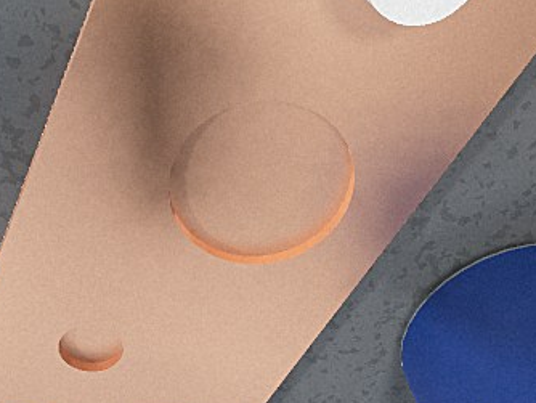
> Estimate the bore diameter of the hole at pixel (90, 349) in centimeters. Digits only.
1.9
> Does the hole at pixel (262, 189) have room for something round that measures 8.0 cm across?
nope
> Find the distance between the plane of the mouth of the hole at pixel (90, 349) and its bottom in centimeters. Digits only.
0.4
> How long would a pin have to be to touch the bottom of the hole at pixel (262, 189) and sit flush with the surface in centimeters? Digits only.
0.4
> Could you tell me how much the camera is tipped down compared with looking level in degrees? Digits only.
58
